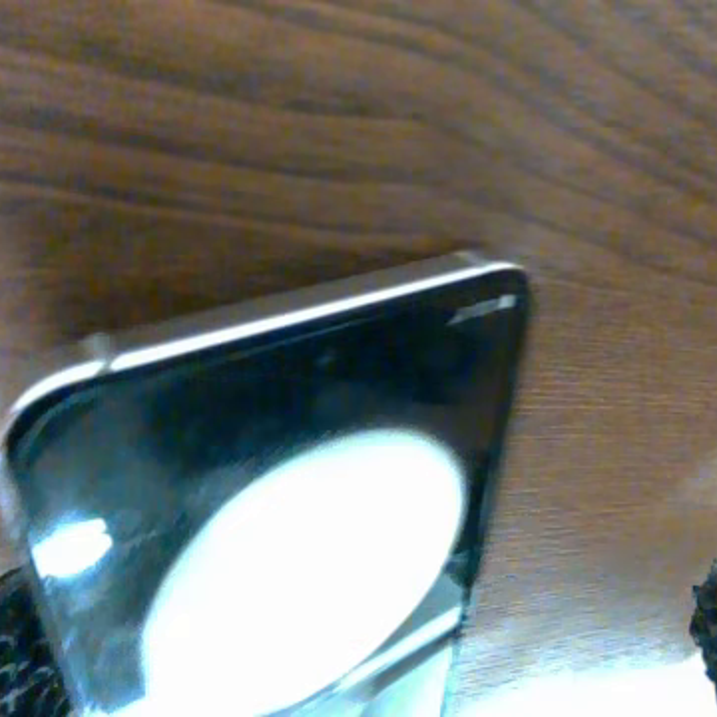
For alignment with the phone at (241, 455), how much vertical motion in the tool frame does the gripper need?
Up by 0.024 meters.
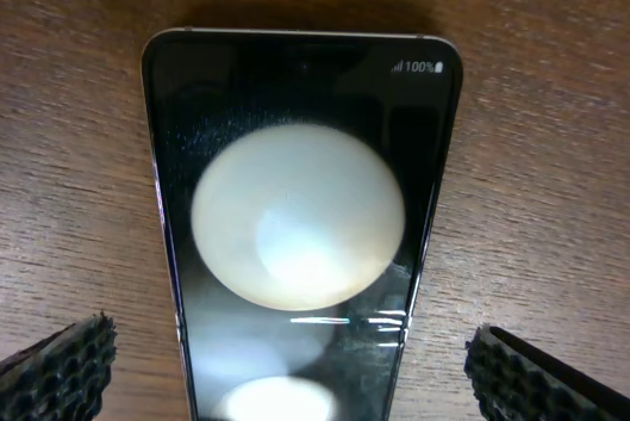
For alignment with the phone at (300, 117), how much vertical motion in the tool frame does the gripper need?
Up by 0.051 meters.
